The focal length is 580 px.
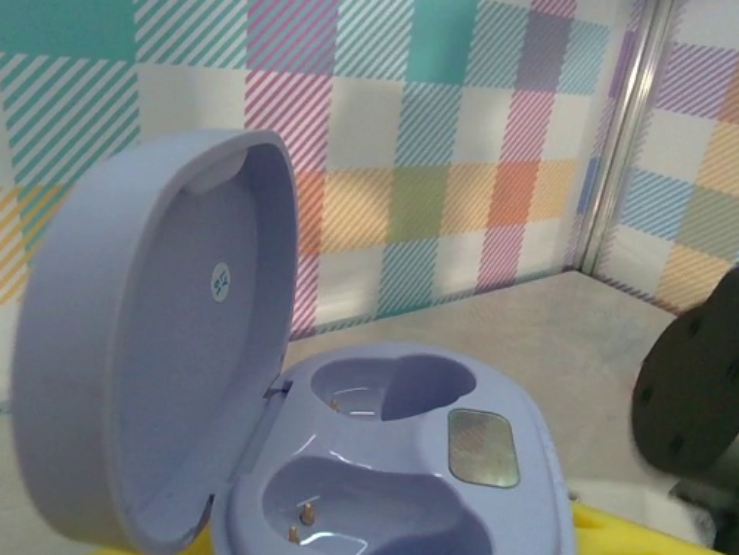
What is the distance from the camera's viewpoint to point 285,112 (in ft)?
1.72

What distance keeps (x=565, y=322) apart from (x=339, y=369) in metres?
0.67

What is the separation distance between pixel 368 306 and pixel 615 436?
30.4 centimetres

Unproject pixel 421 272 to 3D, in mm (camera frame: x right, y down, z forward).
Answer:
(64, -6, 717)

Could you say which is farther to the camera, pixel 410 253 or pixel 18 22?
pixel 410 253

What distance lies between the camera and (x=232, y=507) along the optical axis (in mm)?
63

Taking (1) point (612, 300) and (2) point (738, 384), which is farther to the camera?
(1) point (612, 300)

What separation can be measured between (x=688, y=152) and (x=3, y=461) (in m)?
0.87

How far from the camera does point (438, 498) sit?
65 millimetres

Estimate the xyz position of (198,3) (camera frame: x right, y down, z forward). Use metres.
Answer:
(-0.128, -0.205, 0.449)

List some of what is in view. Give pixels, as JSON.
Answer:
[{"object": "lid", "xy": [151, 353]}]

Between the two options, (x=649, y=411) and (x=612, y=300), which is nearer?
(x=649, y=411)

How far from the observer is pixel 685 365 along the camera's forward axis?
17.2 centimetres

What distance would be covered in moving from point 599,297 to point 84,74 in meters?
0.67

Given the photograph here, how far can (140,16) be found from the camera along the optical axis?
42.9 cm

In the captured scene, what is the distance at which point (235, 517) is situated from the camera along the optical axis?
0.06 meters

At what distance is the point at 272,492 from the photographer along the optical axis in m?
0.07

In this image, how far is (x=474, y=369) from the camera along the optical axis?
90 millimetres
